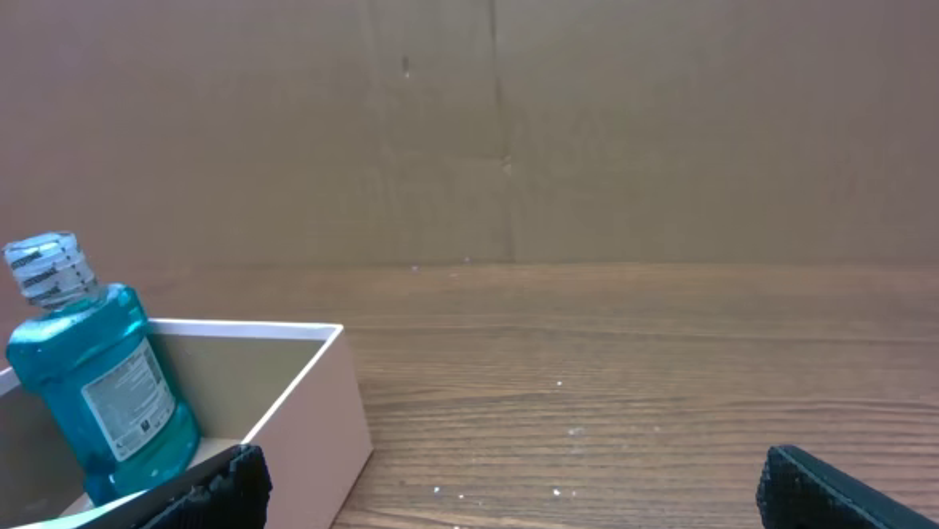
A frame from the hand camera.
the bottle @ [96, 384] depth (from camera) = 0.293 meters
the bottle @ [96, 384] side-to-side offset = left: 0.235 meters
